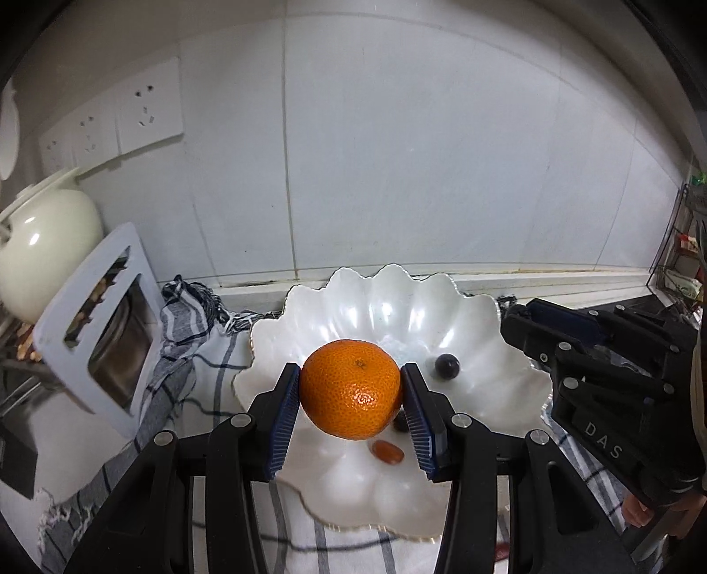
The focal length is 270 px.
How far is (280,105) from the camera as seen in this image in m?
0.20

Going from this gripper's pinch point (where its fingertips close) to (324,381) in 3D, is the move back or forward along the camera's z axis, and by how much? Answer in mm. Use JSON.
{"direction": "back", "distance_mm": 30}

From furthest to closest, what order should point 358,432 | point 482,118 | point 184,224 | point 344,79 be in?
point 184,224 > point 482,118 > point 344,79 > point 358,432

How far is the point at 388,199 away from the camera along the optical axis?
28.5 cm

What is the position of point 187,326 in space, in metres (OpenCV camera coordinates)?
(-0.188, 0.030, 0.273)

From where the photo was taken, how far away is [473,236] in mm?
329

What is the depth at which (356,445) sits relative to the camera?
0.22 meters

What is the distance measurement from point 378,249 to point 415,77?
0.682 ft

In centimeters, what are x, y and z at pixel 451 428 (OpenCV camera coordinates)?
(3.0, 3.8, 6.9)

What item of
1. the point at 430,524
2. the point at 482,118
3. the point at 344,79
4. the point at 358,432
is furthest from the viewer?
the point at 482,118

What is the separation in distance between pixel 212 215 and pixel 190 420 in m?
0.22

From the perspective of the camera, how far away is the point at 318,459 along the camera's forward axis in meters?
0.20

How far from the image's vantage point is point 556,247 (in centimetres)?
35.7

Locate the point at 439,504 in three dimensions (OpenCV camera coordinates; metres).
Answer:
(0.068, 0.155, 0.155)

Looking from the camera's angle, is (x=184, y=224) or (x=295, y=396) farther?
(x=184, y=224)

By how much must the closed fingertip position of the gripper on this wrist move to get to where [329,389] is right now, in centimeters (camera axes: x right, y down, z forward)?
(-0.7, -0.1, -3.3)

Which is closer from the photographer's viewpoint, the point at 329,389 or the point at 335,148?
the point at 329,389

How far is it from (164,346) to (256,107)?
11.03 inches

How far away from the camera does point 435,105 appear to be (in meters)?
0.22

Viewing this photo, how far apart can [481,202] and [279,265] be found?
265 mm

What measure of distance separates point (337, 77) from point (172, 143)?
17.9 centimetres

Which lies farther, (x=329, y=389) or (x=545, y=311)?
(x=545, y=311)

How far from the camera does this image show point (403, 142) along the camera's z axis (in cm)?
24.4

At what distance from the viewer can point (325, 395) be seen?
0.10 metres

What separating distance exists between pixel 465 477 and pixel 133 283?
34.1 centimetres

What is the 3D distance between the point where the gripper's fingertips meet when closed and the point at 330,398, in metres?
0.04

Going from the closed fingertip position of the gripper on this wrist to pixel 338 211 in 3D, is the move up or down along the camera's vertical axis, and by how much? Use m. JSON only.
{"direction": "up", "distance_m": 0.132}
